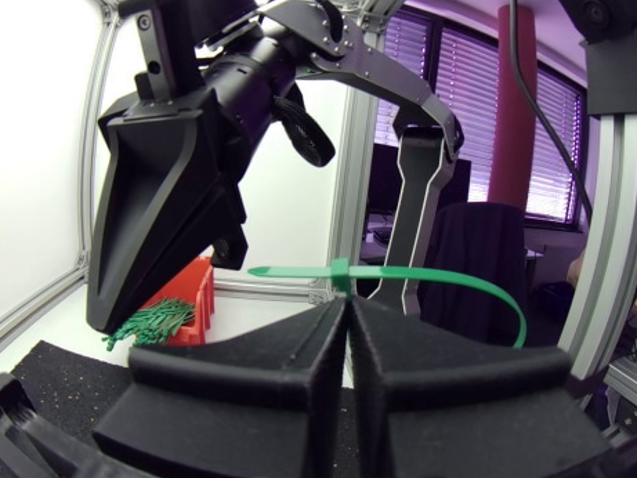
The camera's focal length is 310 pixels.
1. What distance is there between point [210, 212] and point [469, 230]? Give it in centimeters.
99.7 centimeters
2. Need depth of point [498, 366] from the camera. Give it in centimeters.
3.7 centimeters
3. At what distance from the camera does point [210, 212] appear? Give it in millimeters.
129 millimeters
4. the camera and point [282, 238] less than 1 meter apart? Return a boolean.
true
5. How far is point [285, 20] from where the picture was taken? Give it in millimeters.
167 millimeters
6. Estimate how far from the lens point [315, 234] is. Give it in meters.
0.813 meters
